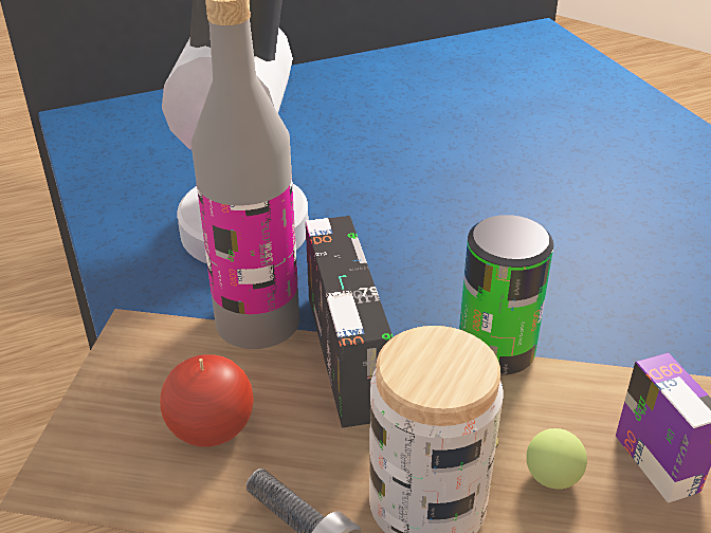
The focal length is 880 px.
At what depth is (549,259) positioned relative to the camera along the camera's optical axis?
0.676m

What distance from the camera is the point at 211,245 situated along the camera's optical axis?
2.326 ft

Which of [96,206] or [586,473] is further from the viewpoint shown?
[96,206]

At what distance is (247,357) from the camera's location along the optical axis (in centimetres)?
75.3

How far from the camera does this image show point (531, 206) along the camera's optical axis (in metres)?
0.934

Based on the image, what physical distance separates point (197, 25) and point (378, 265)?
28.0cm

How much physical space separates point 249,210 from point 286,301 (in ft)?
0.347

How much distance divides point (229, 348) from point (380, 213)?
24.8 centimetres

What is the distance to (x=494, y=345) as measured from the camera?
0.712 meters

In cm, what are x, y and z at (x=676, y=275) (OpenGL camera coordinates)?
(30.4, -0.9, -84.2)

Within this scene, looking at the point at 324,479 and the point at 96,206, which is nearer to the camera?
the point at 324,479

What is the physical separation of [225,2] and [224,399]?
280mm

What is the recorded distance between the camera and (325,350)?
0.734 metres

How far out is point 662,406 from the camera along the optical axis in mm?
614

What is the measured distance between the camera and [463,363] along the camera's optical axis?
549 mm

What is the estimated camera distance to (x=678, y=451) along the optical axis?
60.8 centimetres

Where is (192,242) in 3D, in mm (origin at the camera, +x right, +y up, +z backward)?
(-158, 23, -848)

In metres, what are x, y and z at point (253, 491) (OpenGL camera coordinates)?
(-0.072, -0.158, -0.616)

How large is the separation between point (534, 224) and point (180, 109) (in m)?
0.315

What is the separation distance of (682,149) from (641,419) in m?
0.485
